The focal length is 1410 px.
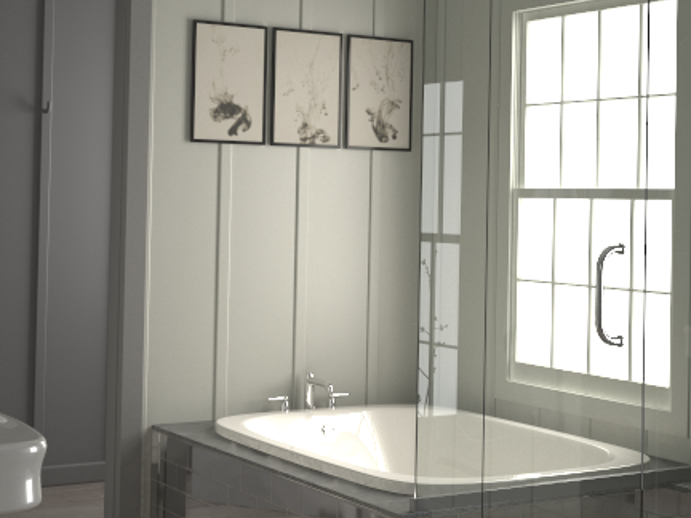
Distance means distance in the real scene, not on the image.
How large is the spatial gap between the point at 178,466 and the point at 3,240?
1.73 meters

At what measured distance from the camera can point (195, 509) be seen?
4.97 metres

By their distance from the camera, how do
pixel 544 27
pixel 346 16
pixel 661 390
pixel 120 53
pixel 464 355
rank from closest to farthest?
1. pixel 661 390
2. pixel 544 27
3. pixel 464 355
4. pixel 120 53
5. pixel 346 16

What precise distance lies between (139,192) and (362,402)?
4.23ft

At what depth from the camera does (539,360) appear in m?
3.42

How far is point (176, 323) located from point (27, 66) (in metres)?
1.68

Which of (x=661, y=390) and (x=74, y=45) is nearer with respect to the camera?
(x=661, y=390)

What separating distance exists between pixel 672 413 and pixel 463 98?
3.51 ft

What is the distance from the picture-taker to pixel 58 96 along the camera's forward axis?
6.41 metres

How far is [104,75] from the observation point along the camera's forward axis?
6517 millimetres

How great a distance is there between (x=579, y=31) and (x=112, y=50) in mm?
3666

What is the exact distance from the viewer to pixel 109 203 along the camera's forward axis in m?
6.56

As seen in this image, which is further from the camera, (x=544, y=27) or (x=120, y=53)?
(x=120, y=53)

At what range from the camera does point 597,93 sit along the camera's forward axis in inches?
127

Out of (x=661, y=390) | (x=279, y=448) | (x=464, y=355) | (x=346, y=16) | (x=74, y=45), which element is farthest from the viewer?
(x=74, y=45)

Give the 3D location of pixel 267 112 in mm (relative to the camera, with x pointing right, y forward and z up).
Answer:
(-300, 5485, 570)

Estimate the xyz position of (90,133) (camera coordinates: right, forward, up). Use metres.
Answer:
(-1.17, 6.50, 0.58)

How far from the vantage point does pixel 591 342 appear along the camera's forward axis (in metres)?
3.25

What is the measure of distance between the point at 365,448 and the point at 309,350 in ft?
1.49

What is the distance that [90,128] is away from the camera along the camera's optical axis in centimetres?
649

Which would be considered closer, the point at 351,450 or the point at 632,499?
the point at 632,499

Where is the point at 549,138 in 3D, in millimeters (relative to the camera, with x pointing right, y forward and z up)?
(491, 3374, 291)

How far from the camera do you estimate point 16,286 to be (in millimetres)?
6361
